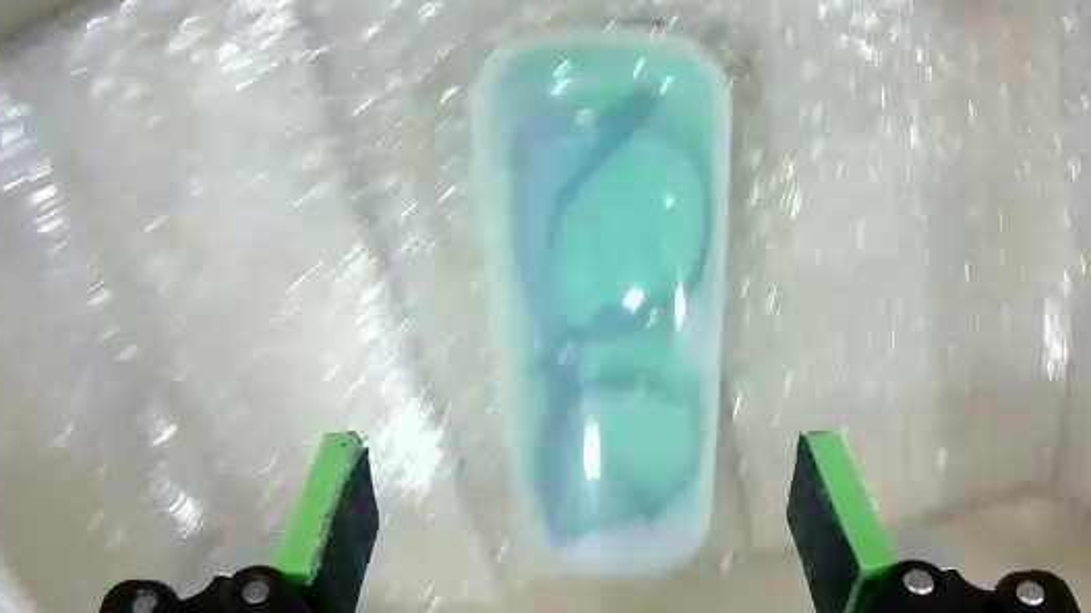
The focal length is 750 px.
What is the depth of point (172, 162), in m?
0.193
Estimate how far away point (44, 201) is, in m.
0.194
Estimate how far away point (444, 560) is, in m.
0.263
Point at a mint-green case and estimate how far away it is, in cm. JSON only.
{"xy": [603, 290], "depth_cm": 19.2}
